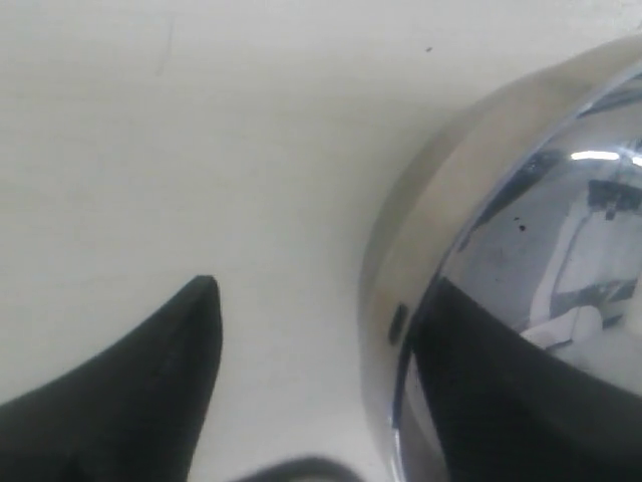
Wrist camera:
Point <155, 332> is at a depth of 9.4 cm.
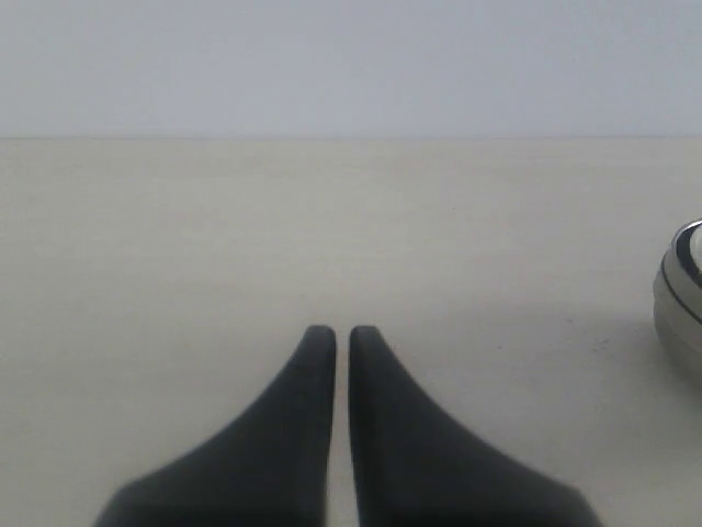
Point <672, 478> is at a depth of 30.0 cm.
